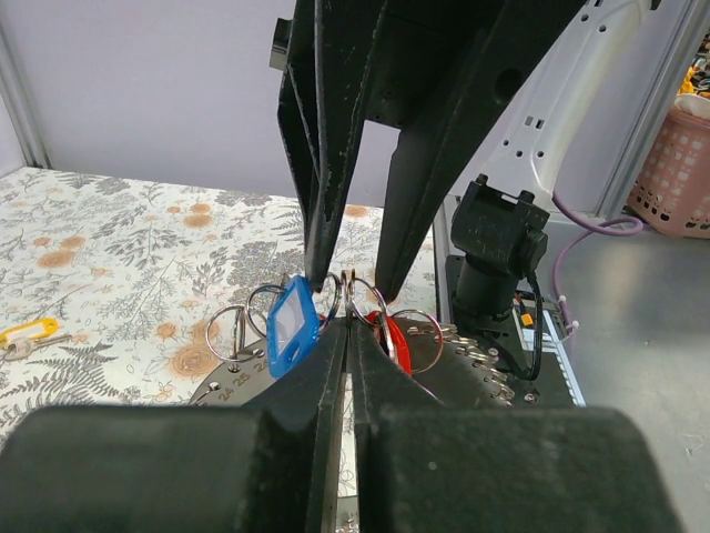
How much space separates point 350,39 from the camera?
11.2 cm

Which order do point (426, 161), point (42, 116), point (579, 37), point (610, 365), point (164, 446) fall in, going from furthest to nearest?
point (42, 116)
point (610, 365)
point (579, 37)
point (426, 161)
point (164, 446)

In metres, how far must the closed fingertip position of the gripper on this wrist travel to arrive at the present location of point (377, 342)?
0.029

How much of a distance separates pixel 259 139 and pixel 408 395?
2.367ft

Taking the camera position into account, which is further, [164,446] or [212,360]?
[212,360]

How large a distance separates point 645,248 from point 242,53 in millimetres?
689

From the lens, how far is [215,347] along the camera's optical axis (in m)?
0.429

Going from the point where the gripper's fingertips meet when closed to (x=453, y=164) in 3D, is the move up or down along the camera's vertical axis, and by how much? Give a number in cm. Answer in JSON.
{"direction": "up", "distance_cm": 5.1}

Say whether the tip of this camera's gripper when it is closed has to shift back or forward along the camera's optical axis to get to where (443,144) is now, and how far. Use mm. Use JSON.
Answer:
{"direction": "back", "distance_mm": 21}

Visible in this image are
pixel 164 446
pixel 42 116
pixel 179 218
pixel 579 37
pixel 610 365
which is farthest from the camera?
pixel 42 116

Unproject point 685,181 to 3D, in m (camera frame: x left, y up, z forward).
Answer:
(-0.495, 0.137, 0.644)

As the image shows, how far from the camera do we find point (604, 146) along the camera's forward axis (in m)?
0.686

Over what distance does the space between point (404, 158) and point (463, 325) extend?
33.9 cm

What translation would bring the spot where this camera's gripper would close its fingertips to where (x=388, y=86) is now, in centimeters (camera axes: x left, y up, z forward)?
(-1.5, 8.7, 0.9)

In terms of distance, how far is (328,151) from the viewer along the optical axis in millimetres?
125

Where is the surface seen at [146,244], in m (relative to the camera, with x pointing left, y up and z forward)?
(0.280, 0.036, 0.571)

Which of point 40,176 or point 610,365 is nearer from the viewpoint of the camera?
point 610,365

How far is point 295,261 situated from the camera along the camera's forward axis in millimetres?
564

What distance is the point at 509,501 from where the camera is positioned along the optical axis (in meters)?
0.030

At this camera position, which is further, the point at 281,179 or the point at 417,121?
the point at 281,179

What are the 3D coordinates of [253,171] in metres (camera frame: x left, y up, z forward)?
(0.185, 0.179, 0.767)

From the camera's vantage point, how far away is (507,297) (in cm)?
46.3

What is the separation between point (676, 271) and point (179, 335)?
0.659 meters

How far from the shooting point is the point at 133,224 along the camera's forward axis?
23.98 inches

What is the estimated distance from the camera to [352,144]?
4.92 inches

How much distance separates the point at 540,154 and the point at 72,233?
58.6 cm

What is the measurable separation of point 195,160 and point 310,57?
68.7 cm
